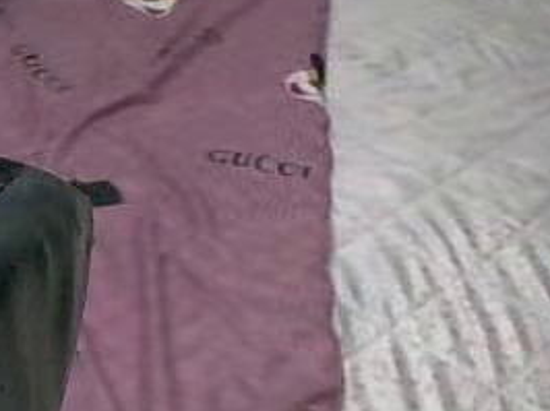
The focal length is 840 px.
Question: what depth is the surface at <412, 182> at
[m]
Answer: 0.823 m

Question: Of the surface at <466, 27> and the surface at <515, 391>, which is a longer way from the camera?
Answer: the surface at <466, 27>

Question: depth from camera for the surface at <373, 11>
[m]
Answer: 1.160 m

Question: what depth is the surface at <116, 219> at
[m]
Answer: 0.732 m

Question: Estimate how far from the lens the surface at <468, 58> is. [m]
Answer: 1.050 m

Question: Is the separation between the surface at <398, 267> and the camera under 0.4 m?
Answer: no

